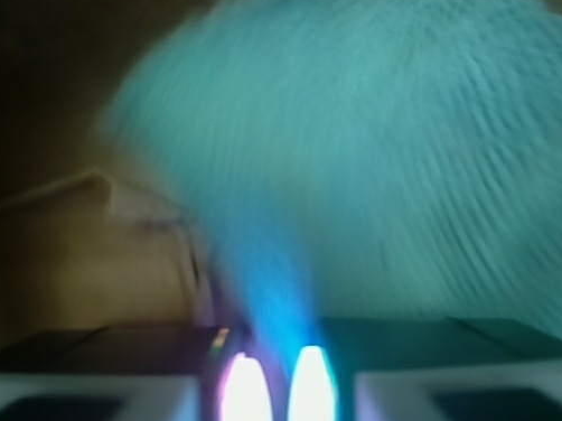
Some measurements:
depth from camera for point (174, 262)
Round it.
approx. 8 centimetres
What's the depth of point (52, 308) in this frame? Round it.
approx. 7 centimetres
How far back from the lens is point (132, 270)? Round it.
approx. 8 centimetres
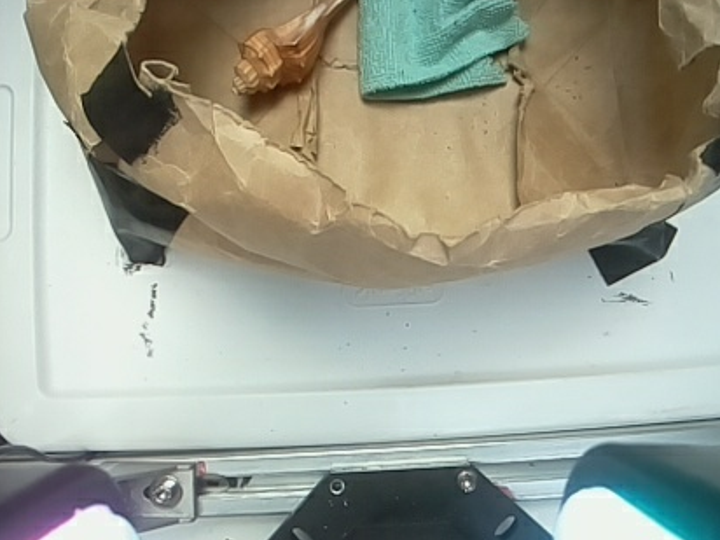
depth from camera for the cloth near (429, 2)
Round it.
approx. 29 centimetres
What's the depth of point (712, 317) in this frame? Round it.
approx. 29 centimetres
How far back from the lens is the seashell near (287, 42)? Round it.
approx. 27 centimetres
